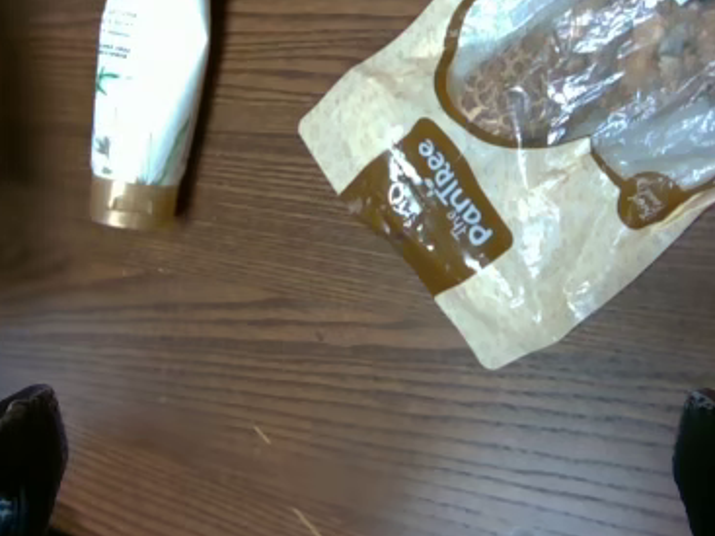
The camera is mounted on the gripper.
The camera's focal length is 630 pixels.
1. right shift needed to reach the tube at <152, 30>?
no
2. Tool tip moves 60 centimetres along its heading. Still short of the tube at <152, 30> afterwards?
no
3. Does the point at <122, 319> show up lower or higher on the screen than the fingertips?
higher
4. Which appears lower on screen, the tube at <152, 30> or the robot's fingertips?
the robot's fingertips
